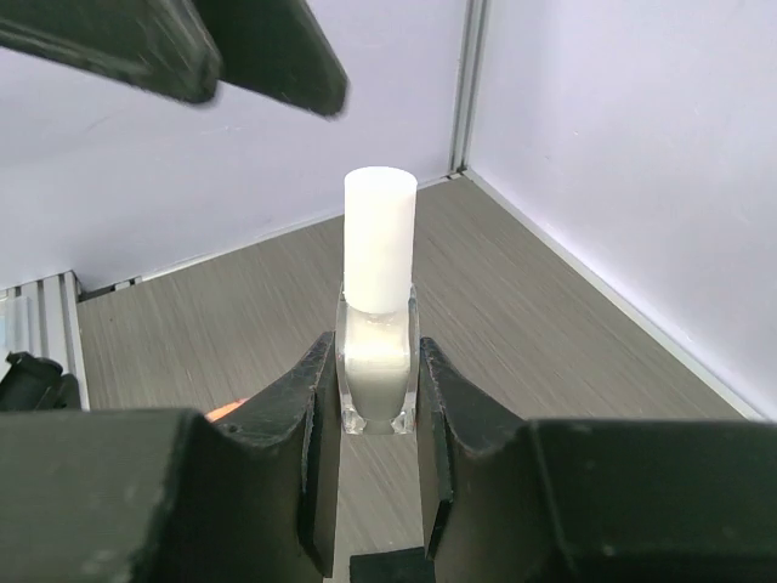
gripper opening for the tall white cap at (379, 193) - 15 mm
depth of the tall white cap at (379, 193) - 99 mm
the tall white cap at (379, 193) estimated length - 34 mm
